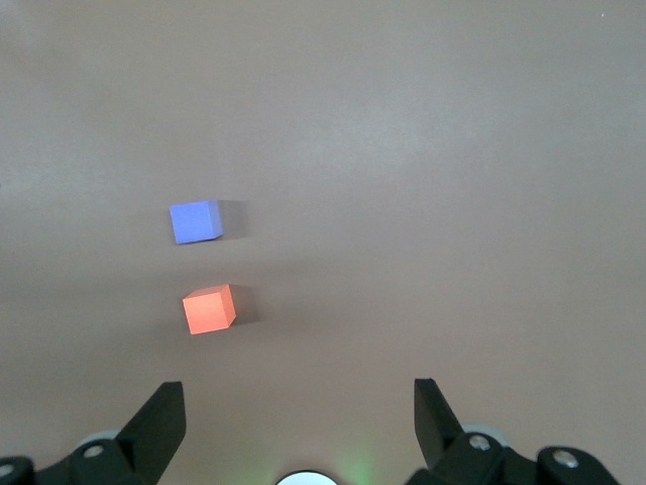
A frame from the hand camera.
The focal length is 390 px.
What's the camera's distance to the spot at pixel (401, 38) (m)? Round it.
0.63 m
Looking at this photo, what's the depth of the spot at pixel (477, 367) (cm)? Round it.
71 cm
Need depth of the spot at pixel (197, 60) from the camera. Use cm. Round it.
63 cm
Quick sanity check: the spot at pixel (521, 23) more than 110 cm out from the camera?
no
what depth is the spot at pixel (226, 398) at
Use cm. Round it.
72 cm
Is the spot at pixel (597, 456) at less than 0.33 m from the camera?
no
